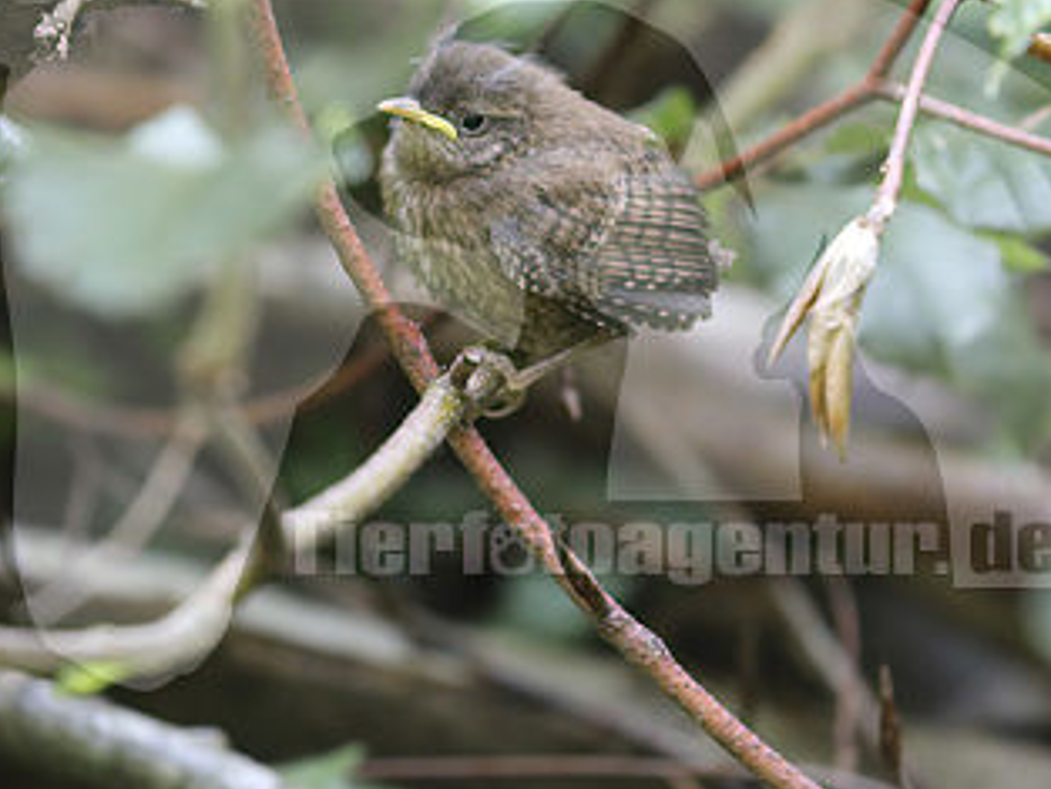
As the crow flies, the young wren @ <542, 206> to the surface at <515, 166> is 1.1 centimetres.
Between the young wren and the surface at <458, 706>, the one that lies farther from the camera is the surface at <458, 706>.
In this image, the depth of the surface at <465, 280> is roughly 51.2 centimetres.
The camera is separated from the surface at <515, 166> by 51.6 centimetres.
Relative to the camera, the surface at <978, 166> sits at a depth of 53.8 centimetres.
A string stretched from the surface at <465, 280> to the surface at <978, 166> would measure 10.9 centimetres.
